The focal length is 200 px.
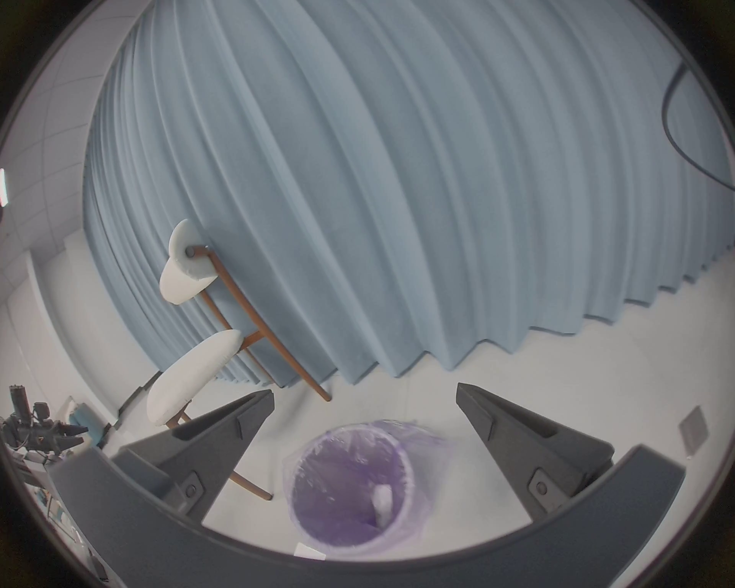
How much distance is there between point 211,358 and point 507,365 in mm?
858

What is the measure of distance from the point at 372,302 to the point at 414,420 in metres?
0.378

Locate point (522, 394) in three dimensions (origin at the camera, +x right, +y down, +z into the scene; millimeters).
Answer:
(438, 277, 416)

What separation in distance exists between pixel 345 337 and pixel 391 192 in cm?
47.9

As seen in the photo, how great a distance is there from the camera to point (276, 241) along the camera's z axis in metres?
0.521

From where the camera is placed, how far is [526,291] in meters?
0.443

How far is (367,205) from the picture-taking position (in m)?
0.479

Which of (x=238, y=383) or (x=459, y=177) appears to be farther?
(x=238, y=383)

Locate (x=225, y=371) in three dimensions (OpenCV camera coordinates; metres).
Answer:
(-0.899, 0.497, 1.059)

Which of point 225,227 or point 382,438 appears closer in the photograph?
point 382,438

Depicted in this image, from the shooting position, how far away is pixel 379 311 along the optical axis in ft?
1.838

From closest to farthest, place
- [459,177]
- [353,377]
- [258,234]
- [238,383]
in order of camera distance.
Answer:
[459,177]
[258,234]
[353,377]
[238,383]

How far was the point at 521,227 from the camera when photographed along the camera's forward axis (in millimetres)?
361

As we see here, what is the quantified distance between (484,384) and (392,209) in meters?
0.564

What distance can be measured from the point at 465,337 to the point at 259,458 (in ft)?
2.893

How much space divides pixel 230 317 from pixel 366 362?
0.590m

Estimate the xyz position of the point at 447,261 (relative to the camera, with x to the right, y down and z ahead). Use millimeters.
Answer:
(204, -83, 463)

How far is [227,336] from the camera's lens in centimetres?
53.2

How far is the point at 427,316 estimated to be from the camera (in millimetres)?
529

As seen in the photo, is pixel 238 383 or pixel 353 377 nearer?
pixel 353 377

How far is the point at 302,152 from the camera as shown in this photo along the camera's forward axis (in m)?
0.386

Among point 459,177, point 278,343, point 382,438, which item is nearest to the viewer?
point 382,438

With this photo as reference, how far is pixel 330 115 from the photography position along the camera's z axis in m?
0.375
